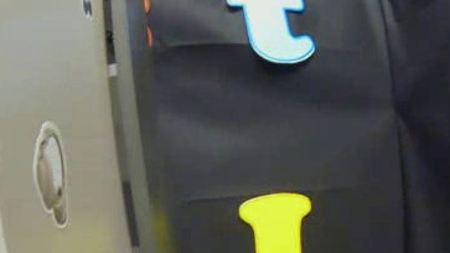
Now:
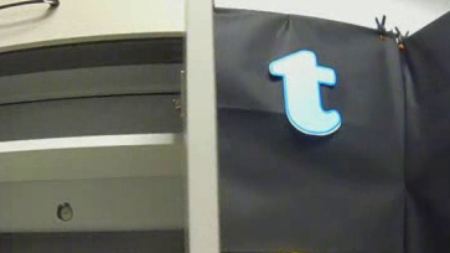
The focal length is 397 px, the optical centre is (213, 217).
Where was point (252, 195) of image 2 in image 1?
[224, 134]
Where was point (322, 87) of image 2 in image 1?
[289, 13]
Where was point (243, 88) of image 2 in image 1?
[199, 23]
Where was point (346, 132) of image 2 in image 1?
[322, 58]
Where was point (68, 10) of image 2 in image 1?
out of view
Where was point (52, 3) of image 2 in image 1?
out of view
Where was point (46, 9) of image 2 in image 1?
out of view
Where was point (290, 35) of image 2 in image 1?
out of view
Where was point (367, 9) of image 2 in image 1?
out of view
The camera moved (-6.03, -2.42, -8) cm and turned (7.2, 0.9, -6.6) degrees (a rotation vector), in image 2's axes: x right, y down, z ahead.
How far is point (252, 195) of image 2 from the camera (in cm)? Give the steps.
In image 1: (224, 134)
Lens distortion: too large to triangulate
Depth by eye ≈ 82.4 cm
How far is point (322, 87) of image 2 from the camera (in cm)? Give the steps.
In image 1: (289, 13)
Lens distortion: too large to triangulate
Depth by eye ≈ 89.1 cm
